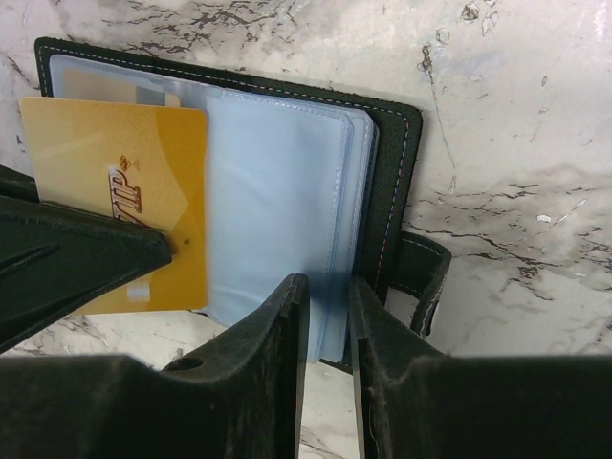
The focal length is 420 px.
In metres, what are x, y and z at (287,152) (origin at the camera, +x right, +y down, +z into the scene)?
(-0.006, -0.025, 0.138)

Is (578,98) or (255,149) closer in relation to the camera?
(578,98)

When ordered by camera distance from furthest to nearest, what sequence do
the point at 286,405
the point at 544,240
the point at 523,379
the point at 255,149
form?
the point at 255,149 > the point at 544,240 > the point at 286,405 > the point at 523,379

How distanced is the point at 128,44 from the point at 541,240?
0.16 meters

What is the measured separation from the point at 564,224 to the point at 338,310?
79 millimetres

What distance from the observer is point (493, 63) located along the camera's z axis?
112mm

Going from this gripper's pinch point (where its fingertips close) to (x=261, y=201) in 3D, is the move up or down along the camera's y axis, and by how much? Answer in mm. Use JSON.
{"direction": "up", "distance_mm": 30}

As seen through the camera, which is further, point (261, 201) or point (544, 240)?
point (261, 201)

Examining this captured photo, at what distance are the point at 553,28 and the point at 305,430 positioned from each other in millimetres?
181

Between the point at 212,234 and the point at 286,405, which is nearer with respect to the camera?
the point at 286,405

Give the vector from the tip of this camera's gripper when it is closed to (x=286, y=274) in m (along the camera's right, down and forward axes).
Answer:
(-0.015, -0.003, 0.005)

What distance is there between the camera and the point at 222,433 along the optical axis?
0.06 metres

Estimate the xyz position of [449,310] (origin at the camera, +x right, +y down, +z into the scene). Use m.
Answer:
(0.050, 0.028, 0.140)

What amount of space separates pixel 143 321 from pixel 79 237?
80 millimetres

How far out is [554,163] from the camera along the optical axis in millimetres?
112

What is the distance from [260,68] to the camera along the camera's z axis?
0.14m

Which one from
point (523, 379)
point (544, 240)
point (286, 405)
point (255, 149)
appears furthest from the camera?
point (255, 149)

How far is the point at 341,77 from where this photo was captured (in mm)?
132

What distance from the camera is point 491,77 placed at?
0.370ft

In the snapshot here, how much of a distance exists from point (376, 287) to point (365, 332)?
5.3 cm

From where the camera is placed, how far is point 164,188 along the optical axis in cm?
15.4

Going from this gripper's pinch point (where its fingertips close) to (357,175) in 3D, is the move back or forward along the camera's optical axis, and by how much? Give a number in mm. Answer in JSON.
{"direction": "back", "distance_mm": 19}

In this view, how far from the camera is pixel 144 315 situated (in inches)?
8.30

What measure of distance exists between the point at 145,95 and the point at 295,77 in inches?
2.22

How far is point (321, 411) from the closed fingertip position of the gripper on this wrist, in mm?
68

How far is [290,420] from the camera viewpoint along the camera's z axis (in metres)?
0.10

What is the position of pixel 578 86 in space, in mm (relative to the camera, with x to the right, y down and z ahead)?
(73, -38, 104)
